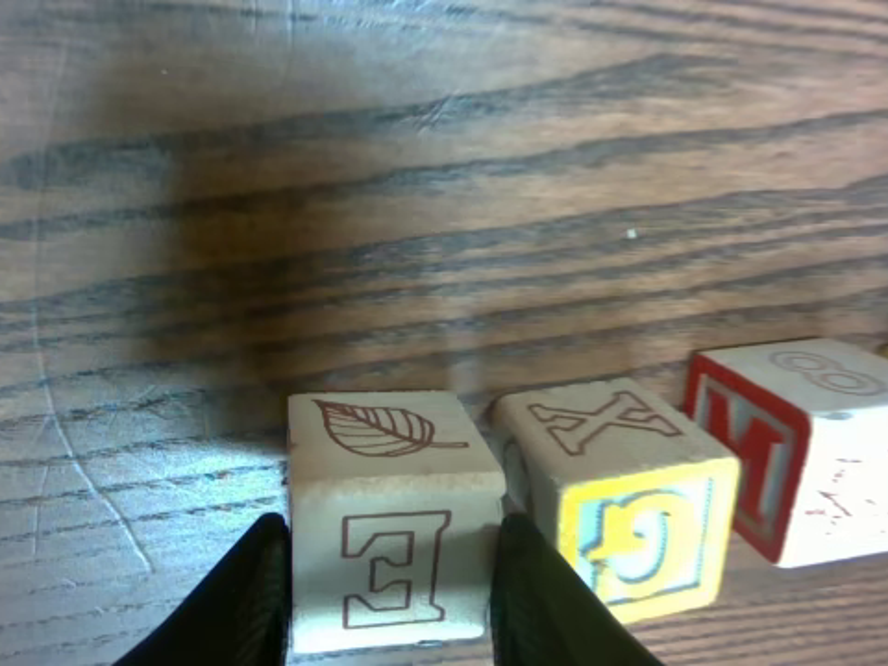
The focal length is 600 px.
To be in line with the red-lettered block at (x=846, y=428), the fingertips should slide 73 mm to the right.
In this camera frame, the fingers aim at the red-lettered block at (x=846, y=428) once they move up.
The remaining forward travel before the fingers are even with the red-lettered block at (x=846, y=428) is 7 mm.
